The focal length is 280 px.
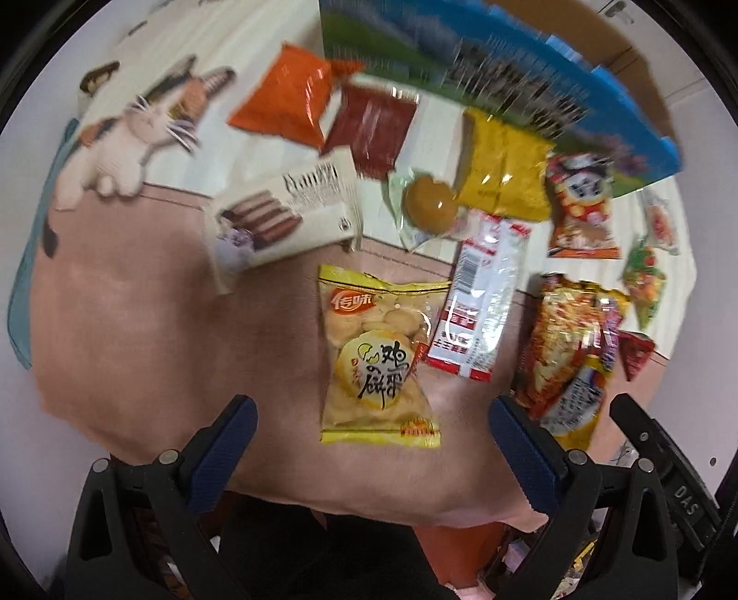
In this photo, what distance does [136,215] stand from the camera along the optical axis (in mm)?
160

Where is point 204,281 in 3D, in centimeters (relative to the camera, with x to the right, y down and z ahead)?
(-11.8, -2.5, 17.6)

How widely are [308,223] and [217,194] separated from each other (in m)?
0.076

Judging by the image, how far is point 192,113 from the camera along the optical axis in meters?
0.153

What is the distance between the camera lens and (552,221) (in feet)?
0.622

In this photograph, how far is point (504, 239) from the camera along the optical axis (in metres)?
0.187

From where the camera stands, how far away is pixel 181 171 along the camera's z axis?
162mm

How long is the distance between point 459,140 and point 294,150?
0.123 metres

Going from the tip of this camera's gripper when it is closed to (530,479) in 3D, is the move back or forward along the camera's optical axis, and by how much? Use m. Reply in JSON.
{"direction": "back", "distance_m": 0.060}

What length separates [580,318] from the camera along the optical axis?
0.178m

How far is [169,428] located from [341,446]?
15.1 centimetres

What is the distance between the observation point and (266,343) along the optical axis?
186 mm

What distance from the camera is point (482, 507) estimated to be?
8.69 inches

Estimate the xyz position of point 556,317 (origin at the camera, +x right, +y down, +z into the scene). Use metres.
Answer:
(0.141, 0.001, 0.181)

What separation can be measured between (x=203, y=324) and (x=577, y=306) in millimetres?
283

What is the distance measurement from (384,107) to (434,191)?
3.12 inches

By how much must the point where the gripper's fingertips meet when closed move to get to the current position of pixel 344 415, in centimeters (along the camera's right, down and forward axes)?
(-1.7, 3.1, 5.1)

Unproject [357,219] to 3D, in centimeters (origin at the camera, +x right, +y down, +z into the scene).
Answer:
(-0.8, -6.1, 17.1)

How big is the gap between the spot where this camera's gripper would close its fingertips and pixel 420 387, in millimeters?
70

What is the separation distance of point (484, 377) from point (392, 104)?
8.56 inches

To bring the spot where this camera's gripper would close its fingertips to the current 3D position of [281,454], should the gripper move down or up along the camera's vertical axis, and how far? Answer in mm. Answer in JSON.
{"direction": "down", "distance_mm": 73}

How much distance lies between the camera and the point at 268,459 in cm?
19.5
